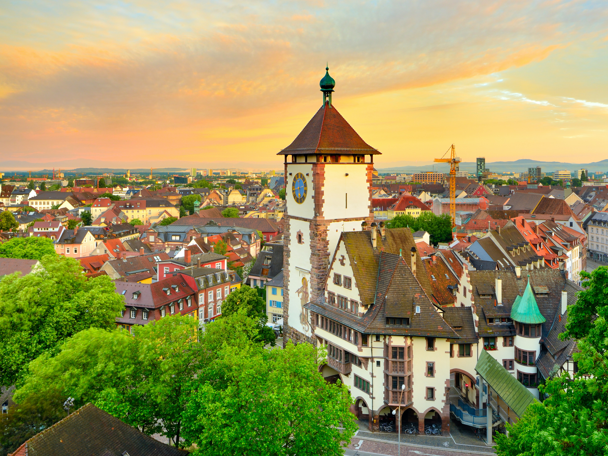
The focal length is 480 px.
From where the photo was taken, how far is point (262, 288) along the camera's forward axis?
79.3 meters

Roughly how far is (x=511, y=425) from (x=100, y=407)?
73.4ft

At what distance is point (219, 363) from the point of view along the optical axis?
2665cm

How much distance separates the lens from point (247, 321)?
32.4m

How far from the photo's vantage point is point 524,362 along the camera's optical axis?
38.4 metres

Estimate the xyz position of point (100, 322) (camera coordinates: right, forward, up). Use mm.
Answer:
(-18039, 43819, -8410)

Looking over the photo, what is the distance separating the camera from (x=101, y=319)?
4394 centimetres

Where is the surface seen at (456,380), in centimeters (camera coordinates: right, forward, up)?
(1407, 4332, -1405)

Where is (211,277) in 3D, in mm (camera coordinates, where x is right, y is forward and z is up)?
(-13900, 73092, -7482)

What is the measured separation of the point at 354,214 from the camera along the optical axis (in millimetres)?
44731

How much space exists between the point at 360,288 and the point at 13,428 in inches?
948

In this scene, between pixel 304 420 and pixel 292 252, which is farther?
pixel 292 252

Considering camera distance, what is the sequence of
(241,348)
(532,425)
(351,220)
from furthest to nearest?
1. (351,220)
2. (241,348)
3. (532,425)

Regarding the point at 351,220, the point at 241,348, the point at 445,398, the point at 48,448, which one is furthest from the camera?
the point at 351,220

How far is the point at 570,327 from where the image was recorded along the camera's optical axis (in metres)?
24.5

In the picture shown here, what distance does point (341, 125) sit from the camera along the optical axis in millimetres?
44092

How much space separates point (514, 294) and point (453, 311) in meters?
6.14

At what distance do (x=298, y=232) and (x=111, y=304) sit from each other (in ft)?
60.1

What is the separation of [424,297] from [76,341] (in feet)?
83.0

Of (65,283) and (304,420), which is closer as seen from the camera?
(304,420)

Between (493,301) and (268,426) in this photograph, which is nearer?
(268,426)

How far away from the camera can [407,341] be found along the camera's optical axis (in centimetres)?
3655

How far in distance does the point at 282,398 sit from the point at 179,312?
148 ft
